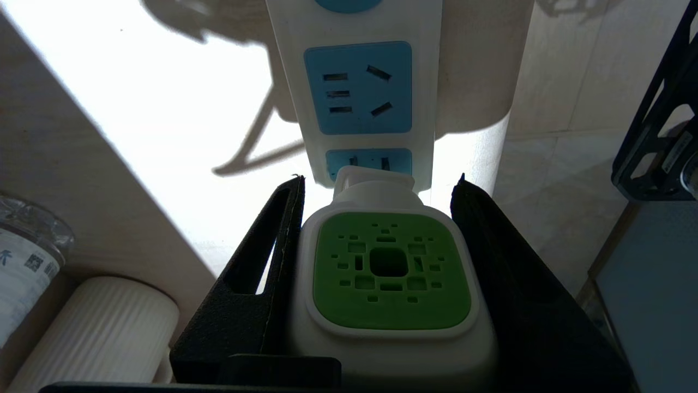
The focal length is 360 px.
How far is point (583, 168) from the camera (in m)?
1.12
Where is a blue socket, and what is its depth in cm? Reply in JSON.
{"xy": [369, 162], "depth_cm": 14.3}
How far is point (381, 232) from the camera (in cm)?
9.3
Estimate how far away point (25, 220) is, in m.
0.23
